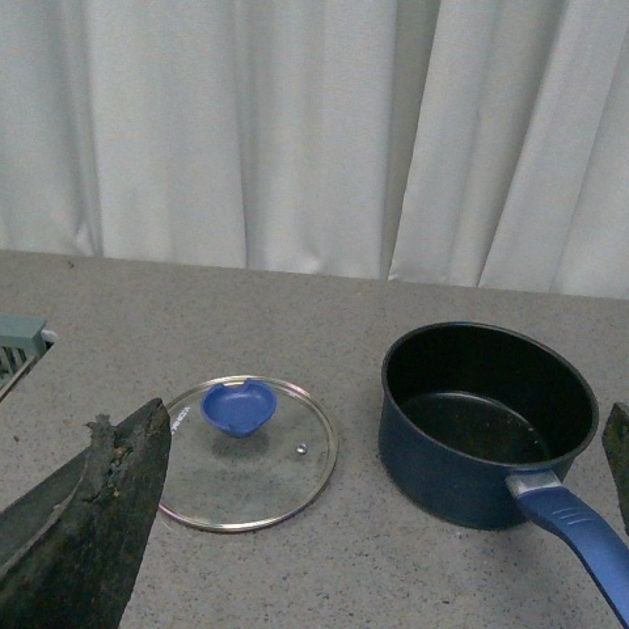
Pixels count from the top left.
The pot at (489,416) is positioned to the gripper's right.
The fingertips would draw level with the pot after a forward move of 0.312 metres.
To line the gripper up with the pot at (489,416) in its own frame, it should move 0.141 metres right and 0.263 metres down.
